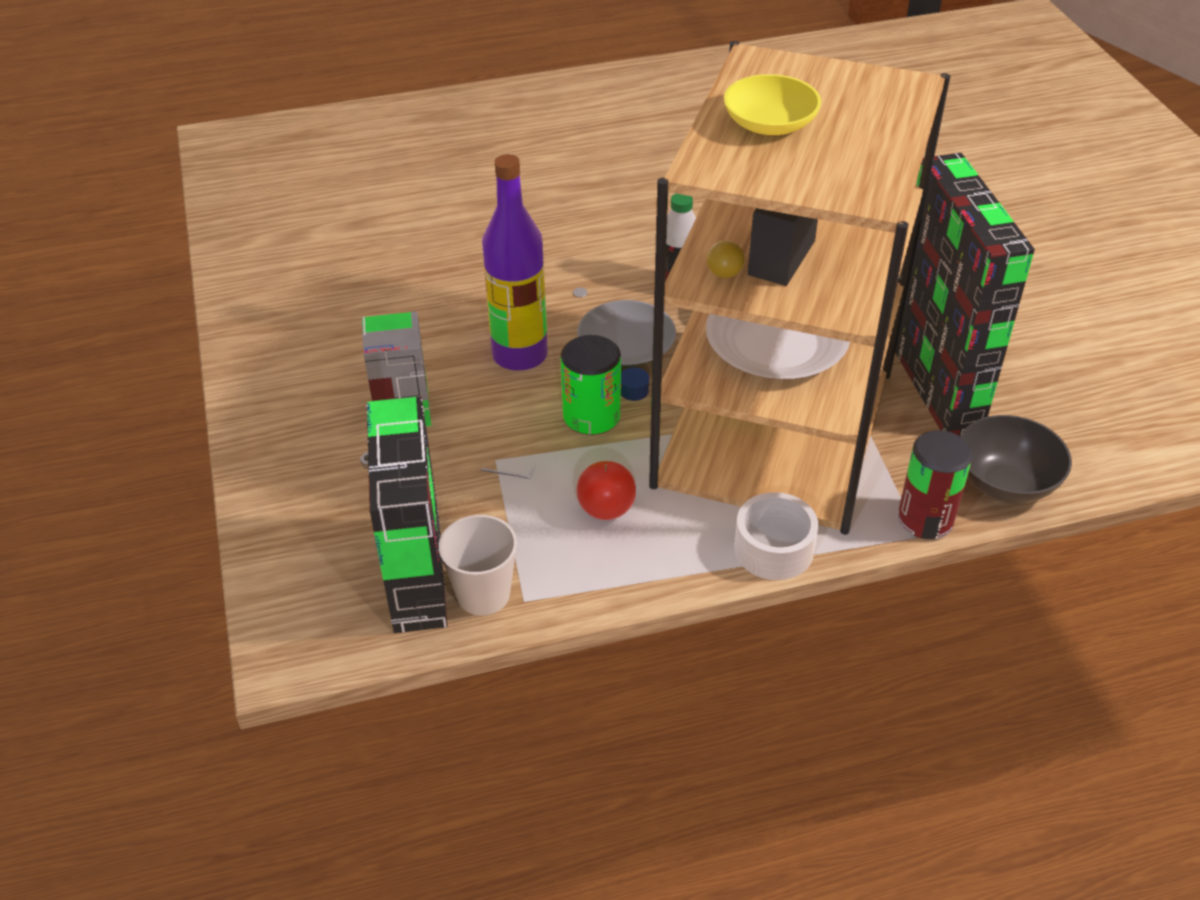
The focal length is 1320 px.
Work out how far the can at (591, 384) is from the cup at (479, 554). In metres, please. Leave out the unit.
Answer:
0.26
I want to know how far the can at (591, 384) is from the camera. In metres, please. Leave out the unit.
Answer:
1.61
Checking: how far is the cup at (479, 554) from my camera right now in metres? Leave out the unit.
Answer:
1.49
the bowl at (1016, 458) further than 0.66 meters from cam
Answer:
yes
how far away is the surface at (174, 639) from the camera in this shot
In metres, please. Leave out the unit.
Answer:
2.60
How far does the surface at (1026, 869) lie from the point of view of this shot in metres? Leave out the unit.
Answer:
2.25
From where the camera is, is the surface at (1121, 173) the more distant one compared to the surface at (534, 302)?
Answer:
yes
